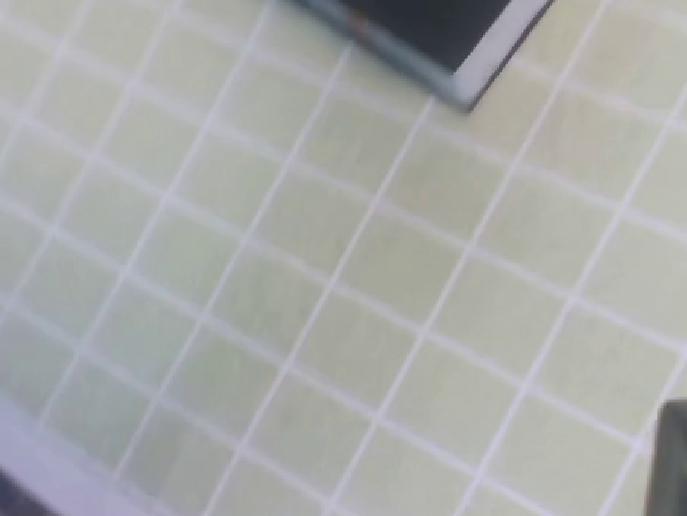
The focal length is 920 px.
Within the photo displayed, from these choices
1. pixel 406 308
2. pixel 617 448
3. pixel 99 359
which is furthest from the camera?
pixel 99 359

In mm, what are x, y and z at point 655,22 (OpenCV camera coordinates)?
(129, -97, 385)

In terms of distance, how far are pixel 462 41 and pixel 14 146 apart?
23.8cm

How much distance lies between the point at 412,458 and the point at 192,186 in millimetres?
163

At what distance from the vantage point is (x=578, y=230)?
0.375 m

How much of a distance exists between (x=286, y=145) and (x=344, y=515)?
0.544ft

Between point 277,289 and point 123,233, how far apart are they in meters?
0.084

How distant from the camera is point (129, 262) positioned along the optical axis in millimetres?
435

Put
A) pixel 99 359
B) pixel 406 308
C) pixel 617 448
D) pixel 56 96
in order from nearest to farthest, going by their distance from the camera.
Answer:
pixel 617 448 < pixel 406 308 < pixel 99 359 < pixel 56 96

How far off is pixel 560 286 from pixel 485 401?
5.5 cm

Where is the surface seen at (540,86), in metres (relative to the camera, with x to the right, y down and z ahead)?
(0.083, -0.073, 0.393)

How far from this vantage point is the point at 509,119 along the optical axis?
394 millimetres

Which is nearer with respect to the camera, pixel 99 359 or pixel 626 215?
pixel 626 215

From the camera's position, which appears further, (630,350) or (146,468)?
(146,468)

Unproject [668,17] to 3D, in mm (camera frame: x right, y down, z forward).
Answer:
(134, -99, 384)

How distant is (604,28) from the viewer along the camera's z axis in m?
0.391

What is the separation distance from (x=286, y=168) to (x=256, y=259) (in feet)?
0.143

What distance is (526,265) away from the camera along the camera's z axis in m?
0.377

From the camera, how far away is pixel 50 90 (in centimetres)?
47.5

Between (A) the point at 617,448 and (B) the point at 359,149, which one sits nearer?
(A) the point at 617,448

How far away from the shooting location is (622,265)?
0.366 metres

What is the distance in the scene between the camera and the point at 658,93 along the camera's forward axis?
37.8cm

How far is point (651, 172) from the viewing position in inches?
14.63
